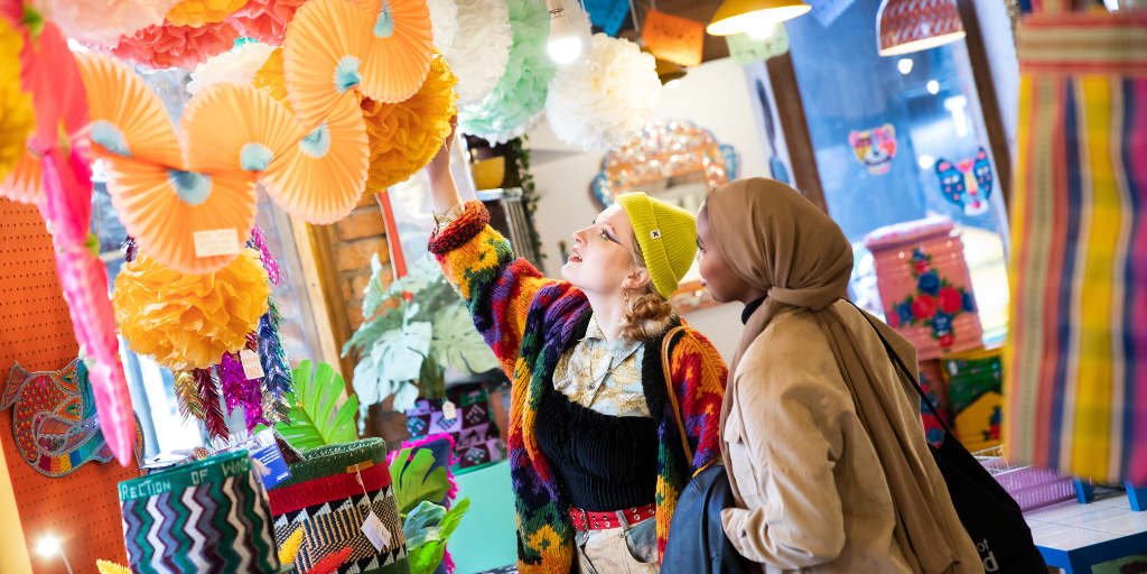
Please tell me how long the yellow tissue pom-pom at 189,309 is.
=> 0.24 meters
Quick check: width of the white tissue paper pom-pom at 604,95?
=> 0.36 meters
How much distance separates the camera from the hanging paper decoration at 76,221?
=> 1.46 meters
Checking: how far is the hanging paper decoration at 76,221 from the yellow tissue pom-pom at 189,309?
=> 0.33 meters
